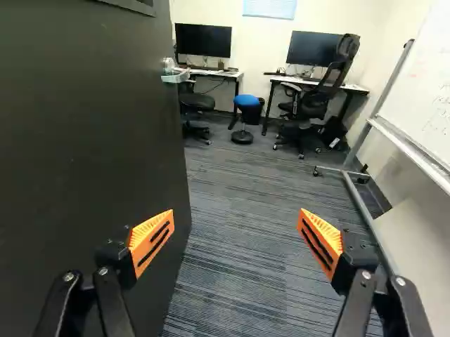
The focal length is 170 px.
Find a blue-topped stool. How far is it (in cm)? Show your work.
Position in the image: (249, 104)
Endpoints: (238, 142), (250, 95)
Apparent size = sqrt((250 - 238)^2 + (142 - 95)^2) = 49 px
True size ≈ 61.2 cm
Distance = focal length * true size / apparent size = 170 * 61.2 / 49 = 212.3 cm
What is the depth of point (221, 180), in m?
1.70
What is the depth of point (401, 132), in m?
1.11
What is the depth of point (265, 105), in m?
2.96
